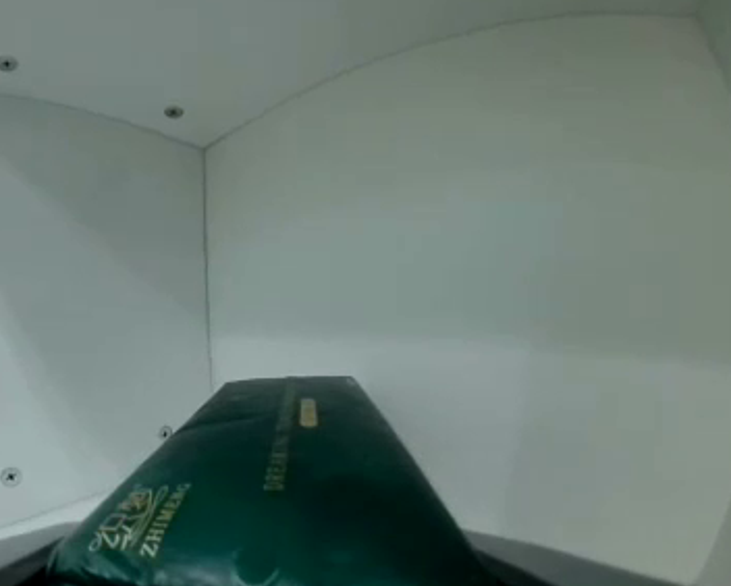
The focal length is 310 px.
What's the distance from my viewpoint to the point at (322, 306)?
around 21 centimeters

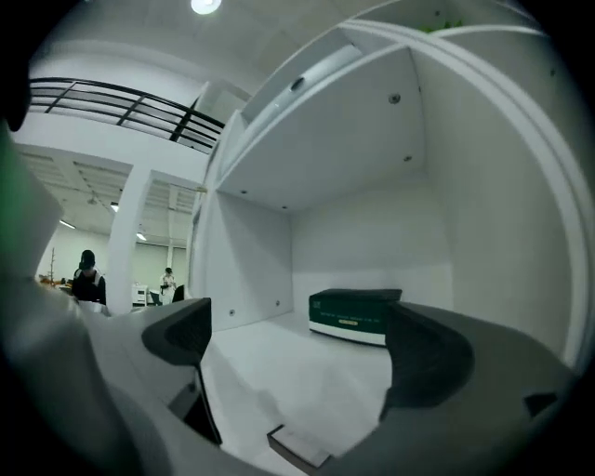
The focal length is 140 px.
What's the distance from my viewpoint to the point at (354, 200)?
around 31 centimeters

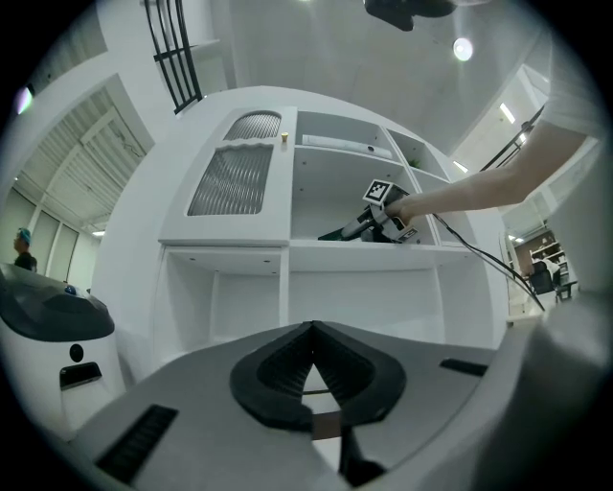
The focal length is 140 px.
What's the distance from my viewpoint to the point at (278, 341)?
around 7 centimeters

